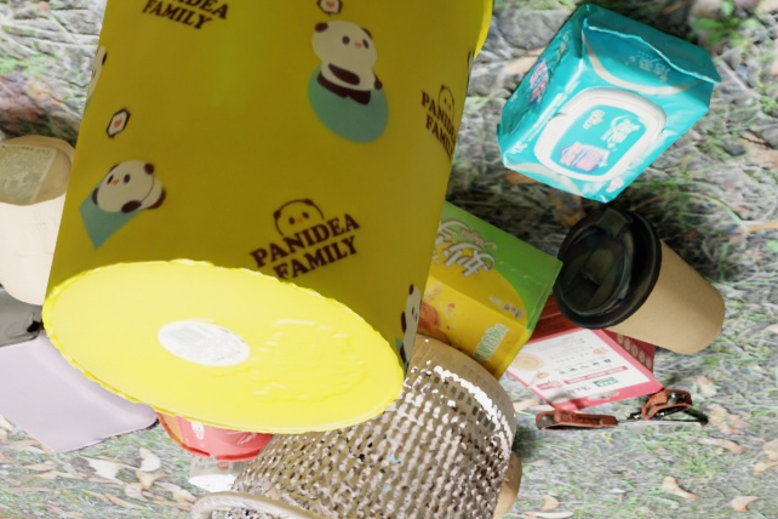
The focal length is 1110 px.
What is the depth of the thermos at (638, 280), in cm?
84.7
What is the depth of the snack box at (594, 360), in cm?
98.2
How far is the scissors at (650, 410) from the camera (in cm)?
105.2
